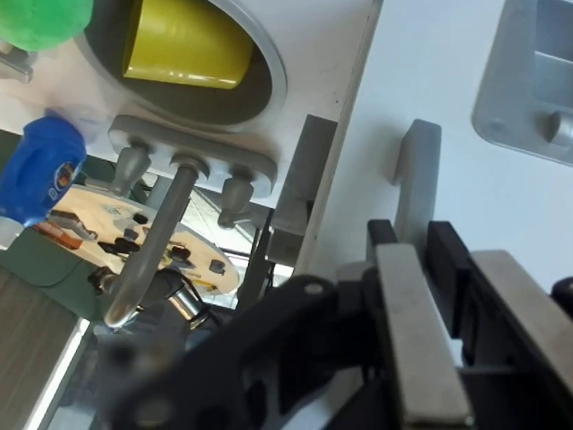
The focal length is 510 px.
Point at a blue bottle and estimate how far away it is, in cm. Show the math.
Pixel: (39, 171)
Endpoints: (0, 249), (67, 119)
Size in pixels = √((67 - 0)² + (249 - 119)²) = 146 px
Real size ≈ 13.3 cm
Distance = focal length × real size / size in pixels = 510 × 13.3 / 146 = 46.5 cm
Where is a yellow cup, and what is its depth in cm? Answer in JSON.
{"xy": [187, 37], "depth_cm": 34.8}
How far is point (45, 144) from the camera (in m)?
0.47
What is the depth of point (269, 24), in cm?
31.6
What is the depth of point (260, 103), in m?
0.39
